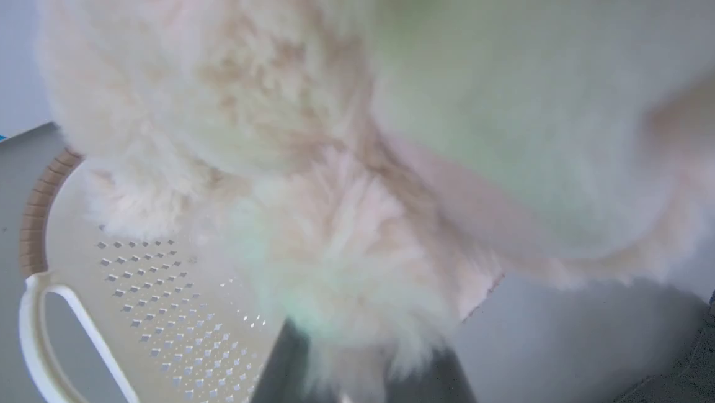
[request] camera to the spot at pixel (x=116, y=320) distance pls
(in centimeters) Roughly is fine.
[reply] Looks like 20 cm.
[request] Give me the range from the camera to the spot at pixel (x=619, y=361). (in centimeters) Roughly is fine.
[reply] 34 cm from the camera.
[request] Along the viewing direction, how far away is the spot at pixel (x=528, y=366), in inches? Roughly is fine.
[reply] Somewhere near 13 in.
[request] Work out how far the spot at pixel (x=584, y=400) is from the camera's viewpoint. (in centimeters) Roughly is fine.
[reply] Maybe 33 cm.
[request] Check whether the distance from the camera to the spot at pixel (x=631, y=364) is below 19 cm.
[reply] no
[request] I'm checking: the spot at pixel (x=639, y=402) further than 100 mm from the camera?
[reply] yes
